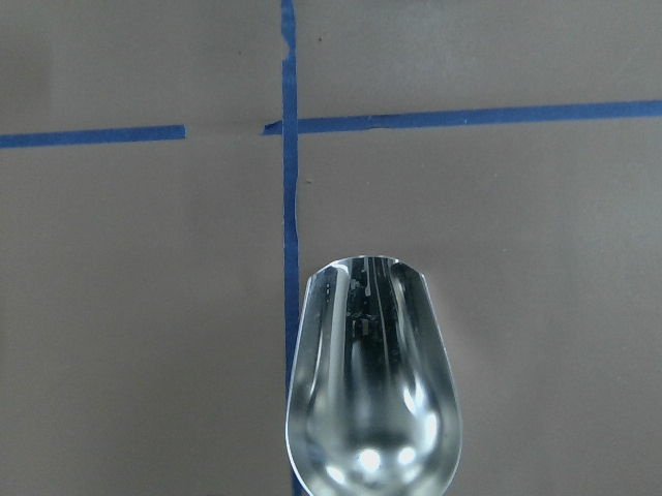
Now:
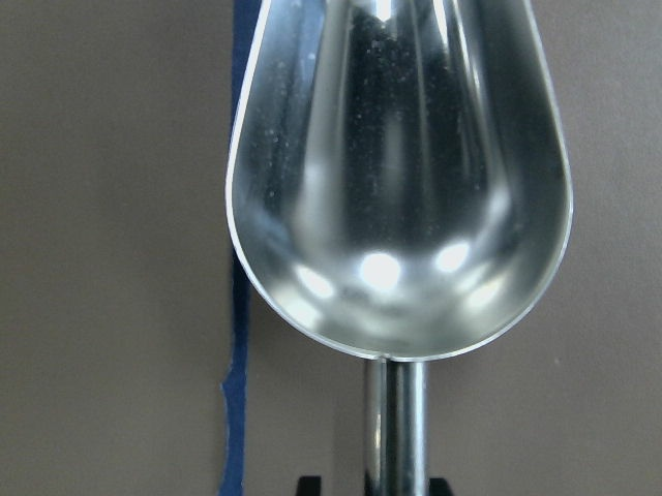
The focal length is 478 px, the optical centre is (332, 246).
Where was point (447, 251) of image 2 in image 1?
[403, 451]
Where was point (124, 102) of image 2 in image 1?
[227, 358]
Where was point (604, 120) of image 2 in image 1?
[502, 359]
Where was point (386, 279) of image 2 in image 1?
[372, 465]
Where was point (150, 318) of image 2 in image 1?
[243, 479]
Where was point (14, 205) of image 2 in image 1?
[169, 415]
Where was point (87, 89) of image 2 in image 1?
[207, 351]
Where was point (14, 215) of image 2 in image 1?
[169, 421]
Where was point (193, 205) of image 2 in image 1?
[265, 414]
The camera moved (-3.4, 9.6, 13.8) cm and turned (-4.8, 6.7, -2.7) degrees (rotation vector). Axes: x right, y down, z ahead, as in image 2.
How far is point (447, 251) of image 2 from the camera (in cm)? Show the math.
Match in image 1: (403, 451)
Lens distortion: small
Corrected for the turn = (403, 451) rotated by (4.8, -6.7, 2.7) degrees = (337, 405)
Parallax in y = 405 − 251 = 154 px
Pixels from centre = 405 − 246 = 159 px
Depth = (focal length × move down − pixels from centre × move ahead) ÷ parallax = (478 × 9.6 − 159 × 13.8) ÷ 154 = (4588.8 − 2194.2) ÷ 154 = 2394.6 ÷ 154 = 15.5 cm
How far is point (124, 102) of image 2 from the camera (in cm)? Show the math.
Match in image 1: (227, 358)
Lens distortion: small
Corrected for the turn = (227, 358) rotated by (4.8, -6.7, 2.7) degrees = (164, 313)
Parallax in y = 313 − 102 = 211 px
Pixels from centre = 313 − 246 = 67 px
Depth = (focal length × move down − pixels from centre × move ahead) ÷ parallax = (478 × 9.6 − 67 × 13.8) ÷ 211 = (4588.8 − 924.6) ÷ 211 = 3664.2 ÷ 211 = 17.4 cm
